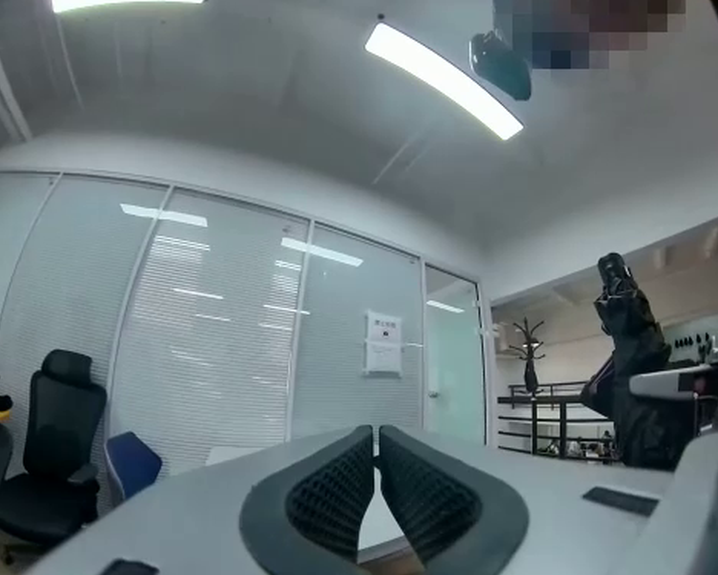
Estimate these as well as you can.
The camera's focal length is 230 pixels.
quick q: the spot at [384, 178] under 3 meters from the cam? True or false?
true
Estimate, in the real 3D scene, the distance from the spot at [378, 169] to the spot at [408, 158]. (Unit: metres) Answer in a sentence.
My estimate is 0.34 meters.
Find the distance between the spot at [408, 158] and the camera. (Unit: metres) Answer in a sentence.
I'd say 2.13 meters.
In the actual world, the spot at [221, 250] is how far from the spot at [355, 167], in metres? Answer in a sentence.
I get 1.47 meters.
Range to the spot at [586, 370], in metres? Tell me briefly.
Approximately 2.61 meters.
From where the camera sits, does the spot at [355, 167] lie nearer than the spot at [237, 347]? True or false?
false
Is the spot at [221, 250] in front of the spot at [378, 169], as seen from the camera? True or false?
true
